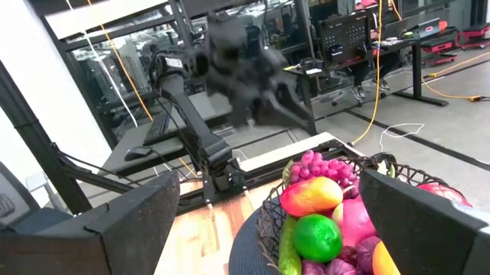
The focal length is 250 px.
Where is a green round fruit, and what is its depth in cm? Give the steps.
Location: (317, 235)
Edges: (293, 230), (341, 246)
Apparent size = √((341 − 293)² + (246 − 230)²) = 51 px
Physical size ≈ 6.8 cm
Distance from the camera = focal length × physical size ÷ apparent size = 250 × 6.8 ÷ 51 = 33.3 cm
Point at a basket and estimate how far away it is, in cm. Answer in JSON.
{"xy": [271, 218], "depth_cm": 46.1}
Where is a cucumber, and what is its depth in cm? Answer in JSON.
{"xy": [289, 260], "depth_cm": 35.9}
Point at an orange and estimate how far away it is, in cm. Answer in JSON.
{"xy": [383, 263], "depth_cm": 28.6}
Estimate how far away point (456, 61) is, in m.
3.684
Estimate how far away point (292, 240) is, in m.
0.373
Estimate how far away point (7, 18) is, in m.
2.461
